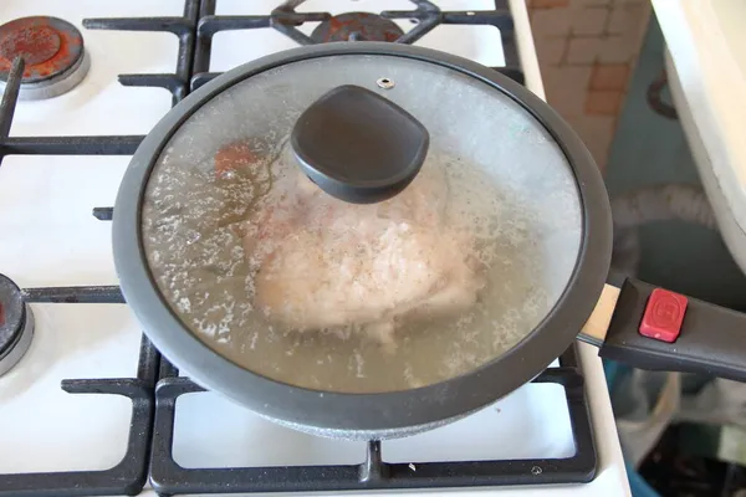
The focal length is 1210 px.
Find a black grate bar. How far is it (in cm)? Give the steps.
Location: (141, 24)
Edges: (83, 22), (190, 25)
Size in the image = sqrt((190 - 83)^2 + (25 - 22)^2) = 107 px
Actual size: about 8.1 cm
Distance from the camera = focal length * actual size / size in the image = 1210 * 8.1 / 107 = 91.6 cm
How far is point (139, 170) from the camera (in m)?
0.683
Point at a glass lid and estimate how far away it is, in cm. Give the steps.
Location: (362, 256)
Edges: (142, 234), (578, 230)
Size in the image = sqrt((578 - 142)^2 + (234 - 230)^2) = 436 px
Actual size: about 24.7 cm
Distance from the camera = focal length * actual size / size in the image = 1210 * 24.7 / 436 = 68.5 cm
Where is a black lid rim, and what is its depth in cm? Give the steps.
Location: (367, 404)
Edges: (121, 281), (606, 277)
Size in the image = sqrt((606 - 121)^2 + (281 - 277)^2) = 485 px
Actual size: about 25.0 cm
Distance from the camera = focal length * actual size / size in the image = 1210 * 25.0 / 485 = 62.4 cm
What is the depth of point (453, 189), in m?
0.712
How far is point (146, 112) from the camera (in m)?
0.897
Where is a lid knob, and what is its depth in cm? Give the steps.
Location: (359, 144)
Edges: (294, 129), (423, 160)
Size in the image = sqrt((423 - 294)^2 + (160 - 129)^2) = 133 px
Actual size: about 7.2 cm
Distance from the camera = focal length * actual size / size in the image = 1210 * 7.2 / 133 = 65.5 cm
